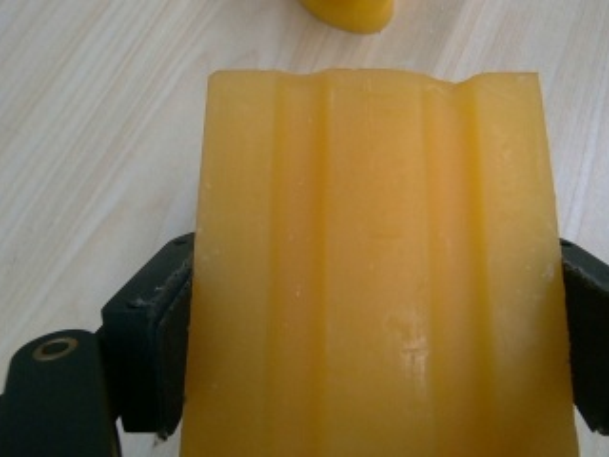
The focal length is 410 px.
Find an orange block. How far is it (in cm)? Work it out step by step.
Position in the image: (373, 265)
Opposite edges: (196, 262), (560, 262)
Apparent size = 560 - 196 = 364 px
True size ≈ 6.7 cm
Distance = focal length * true size / apparent size = 410 * 6.7 / 364 = 7.5 cm
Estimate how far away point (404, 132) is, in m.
0.08
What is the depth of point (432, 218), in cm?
7.6
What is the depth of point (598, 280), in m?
0.07
